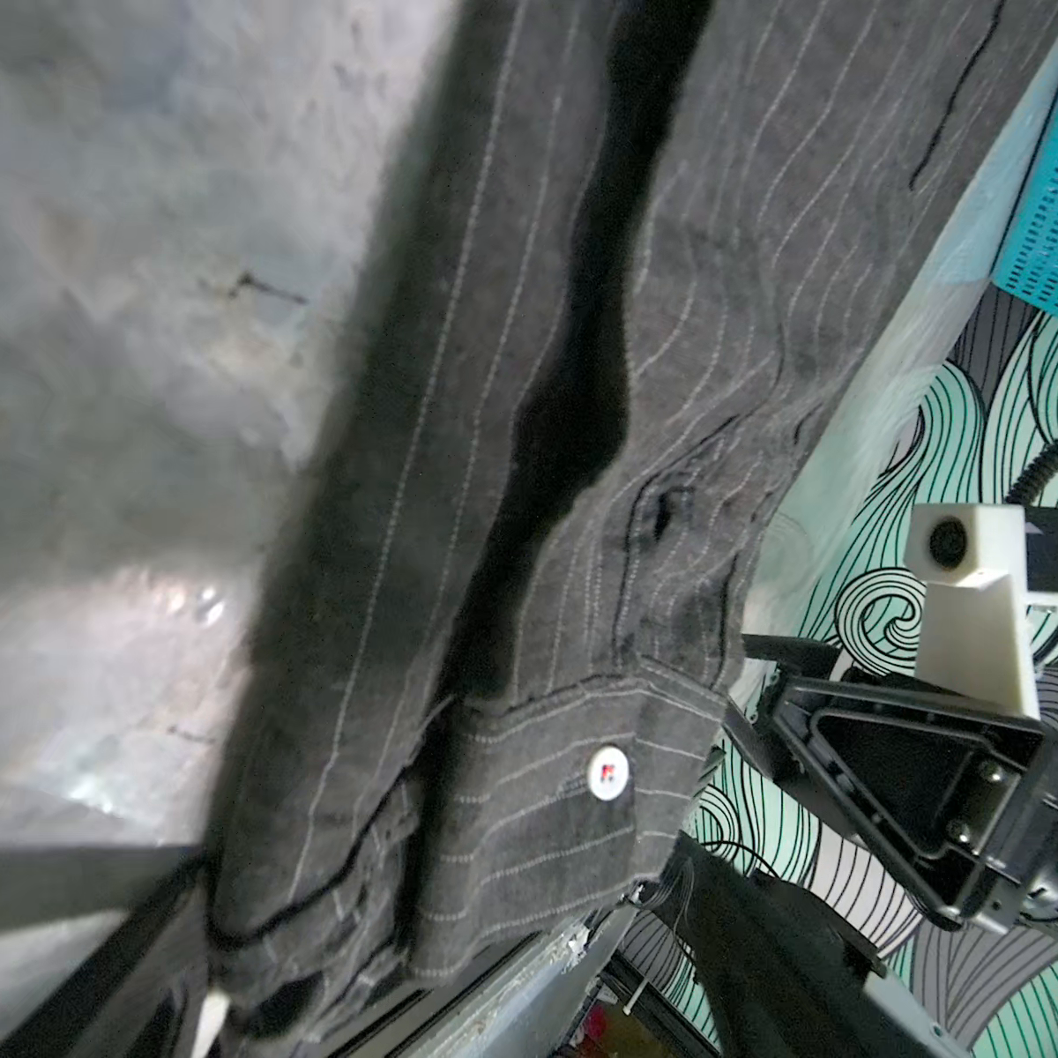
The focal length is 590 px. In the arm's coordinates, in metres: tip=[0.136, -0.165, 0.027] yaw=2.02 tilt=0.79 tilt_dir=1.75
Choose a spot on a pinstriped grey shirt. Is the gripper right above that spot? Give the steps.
Pinstriped grey shirt: at (697, 319)
Going straight down, the gripper lands at: (383, 815)
Gap right in the picture ≈ 0.068 m
Gap up in the picture ≈ 0.066 m
Picture right, in the arm's axes = (cos(yaw), sin(yaw)) = (cos(2.02), sin(2.02)) = (-0.434, 0.901)
Picture up, in the arm's axes = (-sin(yaw), cos(yaw)) = (-0.901, -0.434)
Move = gap right × picture right + gap up × picture up = 0.068 × (-0.434, 0.901) + 0.066 × (-0.901, -0.434) = (-0.089, 0.033) m
New position = tip + move = (0.136, -0.165) + (-0.089, 0.033) = (0.047, -0.132) m
Distance to move = √((-0.089)² + 0.033²) = 0.095 m
Lined up (within 0.02 m)? 0.095 ≥ 0.02, so no
